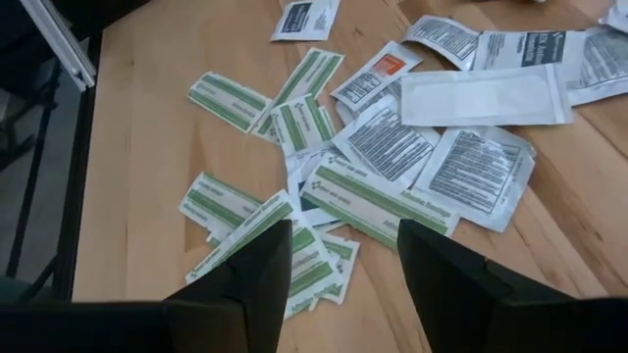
Operator: Shifting the white printed packet at x=474, y=176 which way, right or left in the camera view, would widen the horizontal gap between it and the green-and-white strip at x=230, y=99?
Robot: Right
Operator: If you crop this photo from the top edge downward, is the white printed packet at x=474, y=176 the last of the two to be cut away, compared with the green-and-white strip?
Robot: Yes
Operator: A robot ignoring depth compares the image sizes of the white printed packet at x=474, y=176 and the green-and-white strip. Would it overestimate or underestimate the true size of the green-and-white strip relative to the white printed packet at x=474, y=176?
Robot: Underestimate
Operator: If y increases upward from the bottom of the image, is the y of the green-and-white strip minus the y of the white printed packet at x=474, y=176 positive or negative?
Robot: Positive
Operator: As seen from the camera, a string stretched from the gripper to the green-and-white strip would run in which direction, left or right?
Robot: Left
Operator: Suppose the left side of the image were blacked out. Would the white printed packet at x=474, y=176 be hidden?
Robot: No
